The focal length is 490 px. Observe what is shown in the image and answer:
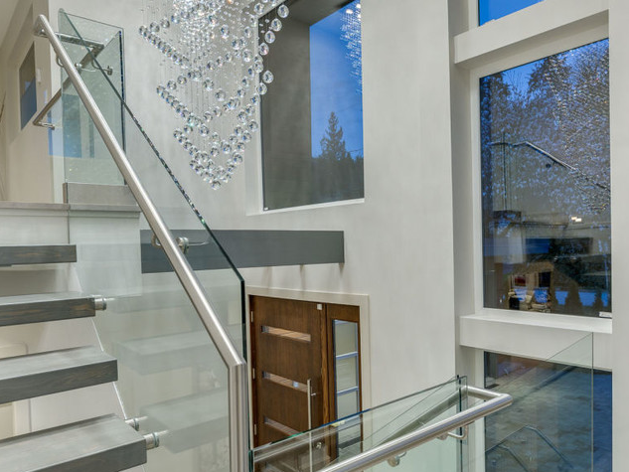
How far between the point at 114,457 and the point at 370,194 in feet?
8.69

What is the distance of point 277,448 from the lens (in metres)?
1.33

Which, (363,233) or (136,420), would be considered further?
(363,233)

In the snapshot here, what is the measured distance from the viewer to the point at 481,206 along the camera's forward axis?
3180 mm

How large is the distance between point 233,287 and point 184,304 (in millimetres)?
190

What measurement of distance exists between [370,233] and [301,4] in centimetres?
235

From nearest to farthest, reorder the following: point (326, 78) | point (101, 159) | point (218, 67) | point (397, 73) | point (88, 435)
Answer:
point (88, 435) → point (101, 159) → point (218, 67) → point (397, 73) → point (326, 78)

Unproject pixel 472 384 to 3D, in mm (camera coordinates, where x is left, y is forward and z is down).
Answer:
(-1008, 3173, 949)

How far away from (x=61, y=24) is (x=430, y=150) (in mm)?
2573

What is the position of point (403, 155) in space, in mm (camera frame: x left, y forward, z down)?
(-618, 3471, -557)

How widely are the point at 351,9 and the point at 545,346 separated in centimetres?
301

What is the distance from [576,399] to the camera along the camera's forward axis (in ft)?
7.90

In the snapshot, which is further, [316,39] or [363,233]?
[316,39]

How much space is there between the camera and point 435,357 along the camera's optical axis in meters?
3.20

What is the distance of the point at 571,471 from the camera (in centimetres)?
236

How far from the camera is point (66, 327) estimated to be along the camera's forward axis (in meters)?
2.67

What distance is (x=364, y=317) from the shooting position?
3.70 m

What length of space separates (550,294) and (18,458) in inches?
106

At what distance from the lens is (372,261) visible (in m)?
3.67

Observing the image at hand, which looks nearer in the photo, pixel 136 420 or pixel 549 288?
pixel 136 420

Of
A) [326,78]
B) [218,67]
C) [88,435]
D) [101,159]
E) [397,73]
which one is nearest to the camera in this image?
[88,435]

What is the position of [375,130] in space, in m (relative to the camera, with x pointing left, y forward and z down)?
(-0.45, 3.70, -0.78)

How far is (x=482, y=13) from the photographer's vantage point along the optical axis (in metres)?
3.14
